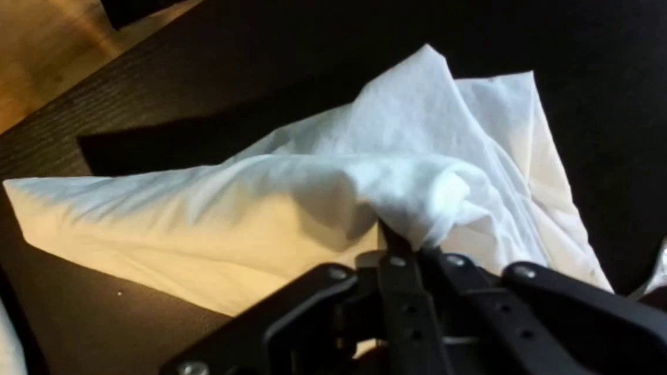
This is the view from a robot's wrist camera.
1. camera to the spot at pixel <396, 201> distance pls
Around 14.3 cm
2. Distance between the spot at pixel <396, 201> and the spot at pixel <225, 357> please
Around 7.6 cm
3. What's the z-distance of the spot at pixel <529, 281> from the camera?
Around 11.6 cm
